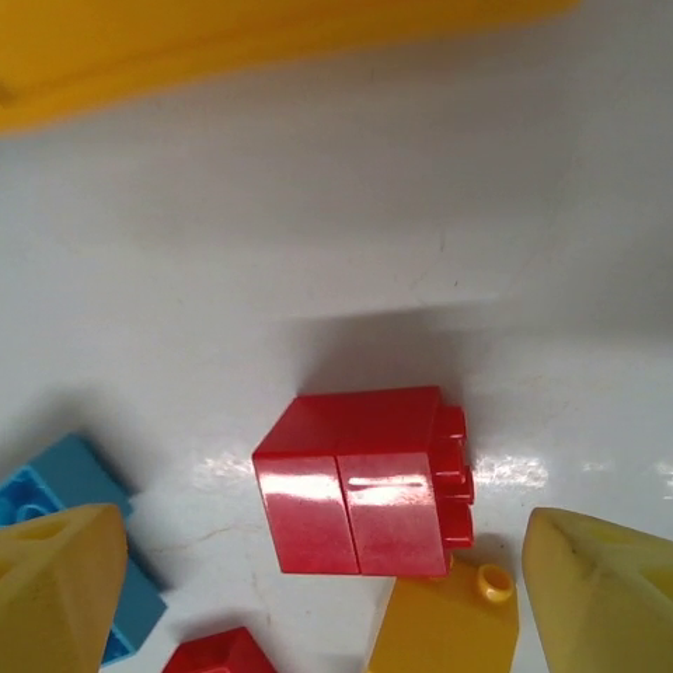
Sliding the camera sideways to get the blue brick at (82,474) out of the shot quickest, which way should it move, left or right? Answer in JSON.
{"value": "right"}
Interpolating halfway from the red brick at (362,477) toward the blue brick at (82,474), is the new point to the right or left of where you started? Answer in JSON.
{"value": "left"}
